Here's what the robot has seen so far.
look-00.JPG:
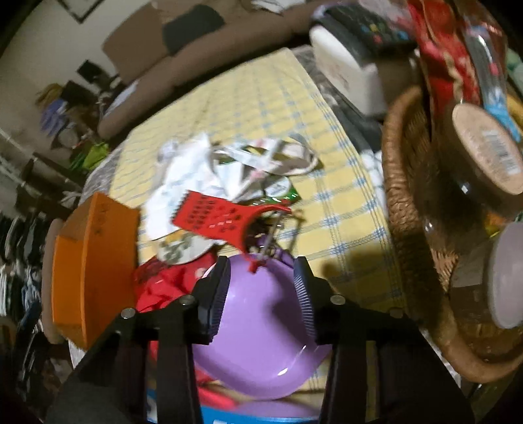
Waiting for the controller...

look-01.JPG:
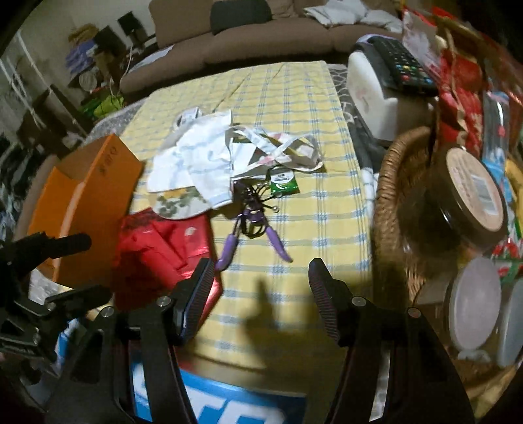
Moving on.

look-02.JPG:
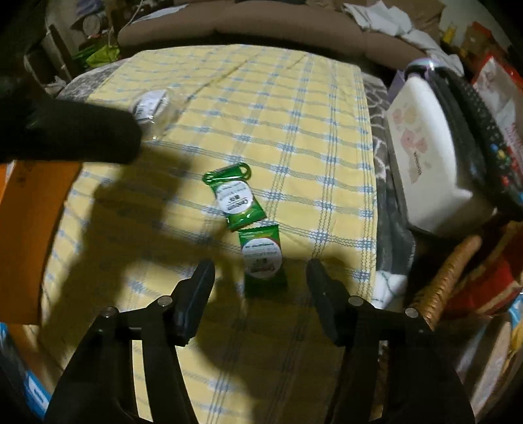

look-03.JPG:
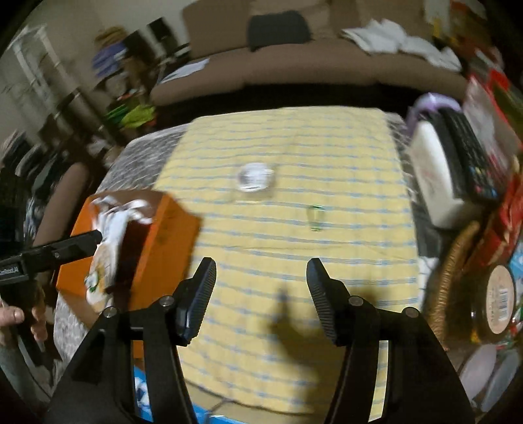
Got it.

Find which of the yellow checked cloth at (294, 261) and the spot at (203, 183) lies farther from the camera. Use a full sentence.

Checking the yellow checked cloth at (294, 261) against the spot at (203, 183), the farther from the camera turns out to be the spot at (203, 183).

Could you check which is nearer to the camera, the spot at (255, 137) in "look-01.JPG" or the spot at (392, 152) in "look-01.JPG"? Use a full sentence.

Of the spot at (255, 137) in "look-01.JPG" and the spot at (392, 152) in "look-01.JPG", the lower depth value goes to the spot at (392, 152) in "look-01.JPG".

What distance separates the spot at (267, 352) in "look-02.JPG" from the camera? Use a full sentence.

In camera coordinates, the spot at (267, 352) in "look-02.JPG" has a depth of 15.1 centimetres.

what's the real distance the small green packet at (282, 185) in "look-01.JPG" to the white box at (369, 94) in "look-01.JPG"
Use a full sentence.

The estimated distance from the white box at (369, 94) in "look-01.JPG" to the small green packet at (282, 185) in "look-01.JPG" is 19.3 centimetres.

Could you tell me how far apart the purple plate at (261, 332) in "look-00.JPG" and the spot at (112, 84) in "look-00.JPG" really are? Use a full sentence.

The vector from the purple plate at (261, 332) in "look-00.JPG" to the spot at (112, 84) in "look-00.JPG" has a length of 194.2 centimetres.

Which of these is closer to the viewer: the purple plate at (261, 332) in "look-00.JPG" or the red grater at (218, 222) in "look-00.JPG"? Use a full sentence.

Of the purple plate at (261, 332) in "look-00.JPG" and the red grater at (218, 222) in "look-00.JPG", the camera is closer to the purple plate.

